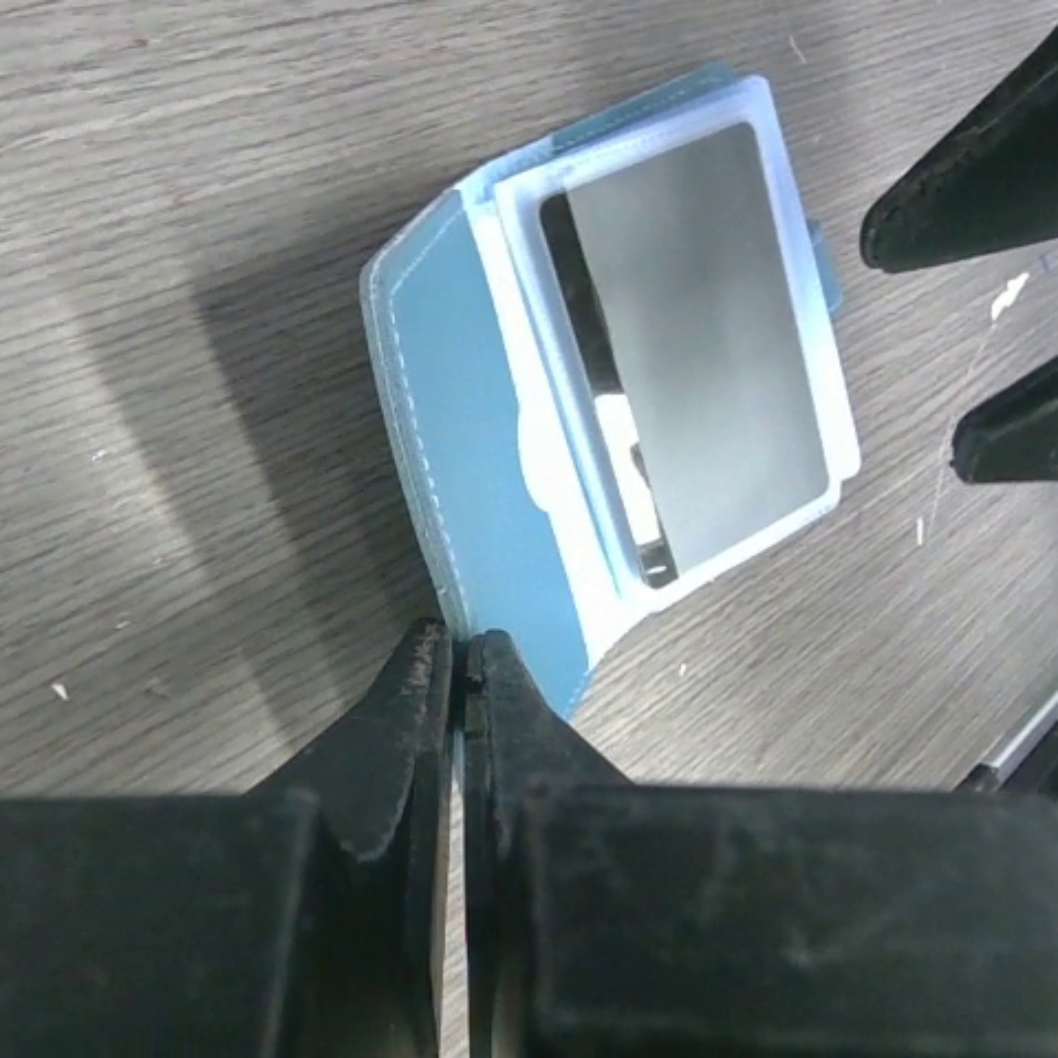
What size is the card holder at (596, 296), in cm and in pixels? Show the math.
Actual size ~ 9.7 cm
Edges: (536, 143), (687, 592)
Apparent size = sqrt((687 - 536)**2 + (592 - 143)**2) = 474 px
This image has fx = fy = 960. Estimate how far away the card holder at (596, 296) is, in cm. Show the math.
Depth = focal length * actual size / apparent size = 960 * 9.7 / 474 = 19.6 cm
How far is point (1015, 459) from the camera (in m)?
0.143
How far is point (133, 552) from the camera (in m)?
0.152
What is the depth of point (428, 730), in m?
0.101
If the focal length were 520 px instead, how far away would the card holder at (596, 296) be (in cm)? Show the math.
Depth = focal length * actual size / apparent size = 520 * 9.7 / 474 = 10.6 cm
